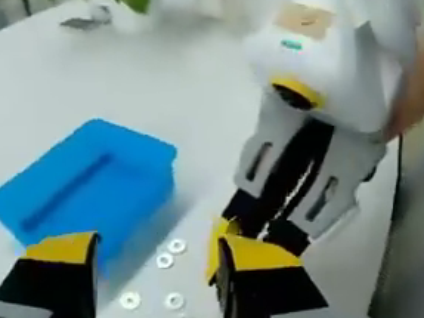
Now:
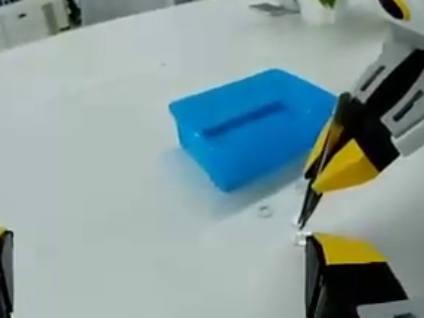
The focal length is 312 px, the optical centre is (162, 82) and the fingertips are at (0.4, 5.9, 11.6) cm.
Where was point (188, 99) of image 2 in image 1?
[4, 188]
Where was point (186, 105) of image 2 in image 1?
[3, 196]
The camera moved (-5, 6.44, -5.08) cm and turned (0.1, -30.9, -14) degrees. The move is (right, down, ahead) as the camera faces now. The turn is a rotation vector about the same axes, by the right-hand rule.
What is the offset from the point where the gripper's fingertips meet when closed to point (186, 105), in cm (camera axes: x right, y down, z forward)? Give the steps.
Match in image 1: (3, 196)
Lens distortion: too large to triangulate
Depth by eye ≈ 37.2 cm
Right of the camera = (x - centre x) × depth / focal length = (186 - 162) × 37.2 / 312 = 2.9 cm
Down from the camera = (y - centre y) × depth / focal length = (105 - 82) × 37.2 / 312 = 2.7 cm
Offset = (right, down, depth) - fingertips = (2.9, 2.7, 37.2) - (0.4, 5.9, 11.6) = (2.5, -3.2, 25.6) cm
Is that point where the fingertips would close? no
